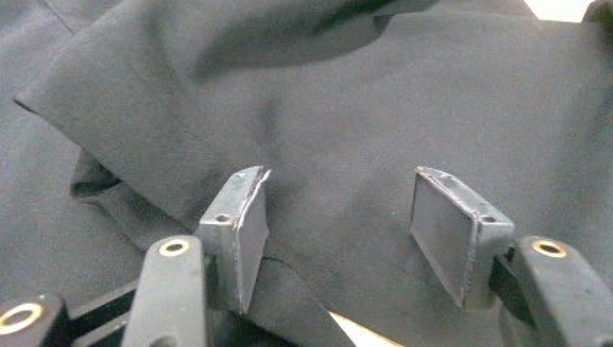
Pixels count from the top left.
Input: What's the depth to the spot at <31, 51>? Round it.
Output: 5 inches or so.
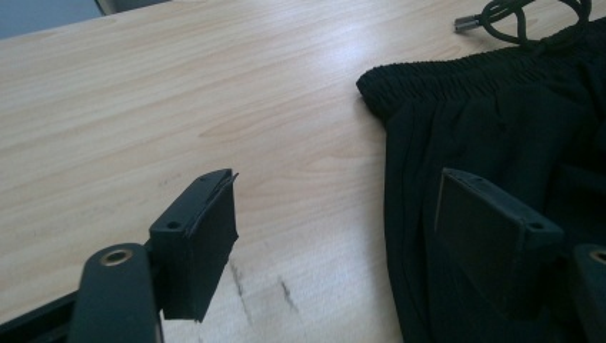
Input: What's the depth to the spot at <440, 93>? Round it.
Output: 8 inches or so.
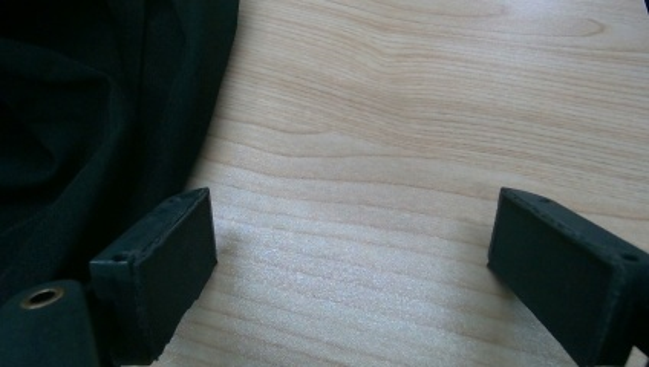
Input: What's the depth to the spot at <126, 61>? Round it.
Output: 5 inches or so.
